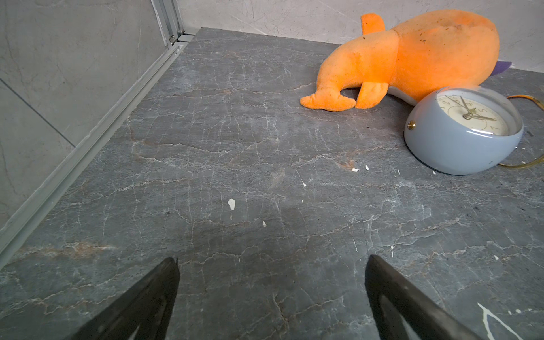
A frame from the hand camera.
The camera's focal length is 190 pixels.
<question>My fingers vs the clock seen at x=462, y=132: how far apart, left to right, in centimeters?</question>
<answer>Right by 17.4 centimeters</answer>
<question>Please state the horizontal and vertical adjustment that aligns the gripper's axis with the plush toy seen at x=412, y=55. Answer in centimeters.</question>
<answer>Right by 16.4 centimeters, then up by 9.2 centimeters</answer>
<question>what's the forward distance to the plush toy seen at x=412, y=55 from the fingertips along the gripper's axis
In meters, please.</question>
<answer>0.186 meters</answer>
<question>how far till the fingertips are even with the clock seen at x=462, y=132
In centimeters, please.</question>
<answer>10.3 centimeters</answer>
